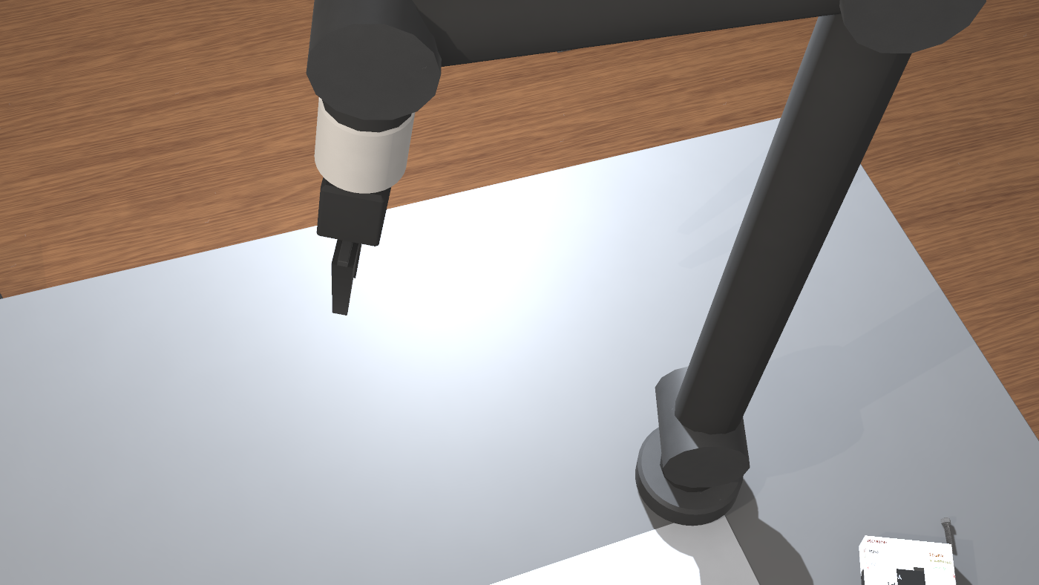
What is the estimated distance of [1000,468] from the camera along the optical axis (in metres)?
1.40

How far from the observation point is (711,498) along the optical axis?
1331 millimetres

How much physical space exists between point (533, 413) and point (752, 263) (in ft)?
1.54

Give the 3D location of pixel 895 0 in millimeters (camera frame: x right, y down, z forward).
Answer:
(232, -180, 769)

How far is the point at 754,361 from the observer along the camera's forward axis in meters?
1.13

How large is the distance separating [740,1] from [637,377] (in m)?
0.73

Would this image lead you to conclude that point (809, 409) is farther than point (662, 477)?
Yes

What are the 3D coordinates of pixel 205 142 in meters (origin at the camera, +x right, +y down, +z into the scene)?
(-0.669, -0.319, 2.661)

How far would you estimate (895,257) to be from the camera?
1.57 meters

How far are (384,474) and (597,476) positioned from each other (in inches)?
9.27

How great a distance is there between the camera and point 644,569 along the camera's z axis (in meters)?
1.32

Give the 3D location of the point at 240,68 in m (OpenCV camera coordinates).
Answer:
(-0.625, -0.502, 2.795)

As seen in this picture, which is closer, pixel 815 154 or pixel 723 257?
pixel 815 154

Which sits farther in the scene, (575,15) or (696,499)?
(696,499)

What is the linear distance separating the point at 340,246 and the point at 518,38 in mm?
257

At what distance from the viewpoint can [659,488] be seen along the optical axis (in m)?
1.34

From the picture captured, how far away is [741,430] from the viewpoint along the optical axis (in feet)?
4.13

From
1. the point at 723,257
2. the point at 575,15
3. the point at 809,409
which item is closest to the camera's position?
the point at 575,15

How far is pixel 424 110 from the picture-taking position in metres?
2.73

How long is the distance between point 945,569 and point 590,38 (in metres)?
0.77

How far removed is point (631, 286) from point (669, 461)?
1.121ft

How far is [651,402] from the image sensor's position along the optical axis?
144.2cm

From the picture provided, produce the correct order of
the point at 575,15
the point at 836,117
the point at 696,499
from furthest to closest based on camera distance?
the point at 696,499 → the point at 836,117 → the point at 575,15
